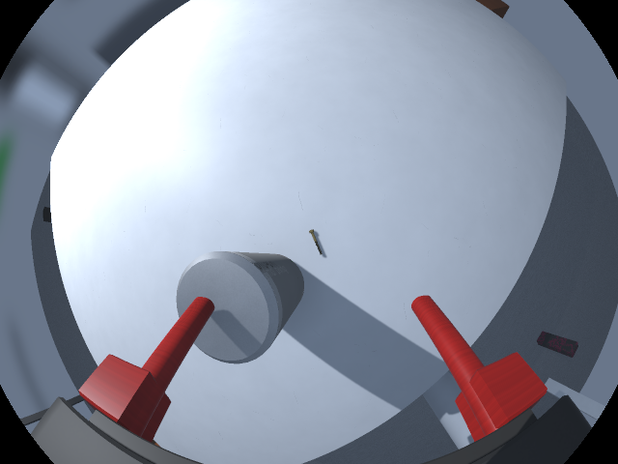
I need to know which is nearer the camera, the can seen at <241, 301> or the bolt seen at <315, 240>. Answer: the can
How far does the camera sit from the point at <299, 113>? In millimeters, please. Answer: 243mm
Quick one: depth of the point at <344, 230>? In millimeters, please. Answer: 222mm
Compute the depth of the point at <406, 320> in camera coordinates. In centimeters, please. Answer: 20.4cm
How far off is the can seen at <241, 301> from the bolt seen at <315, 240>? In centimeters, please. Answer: 12.8cm
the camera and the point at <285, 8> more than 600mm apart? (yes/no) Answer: no
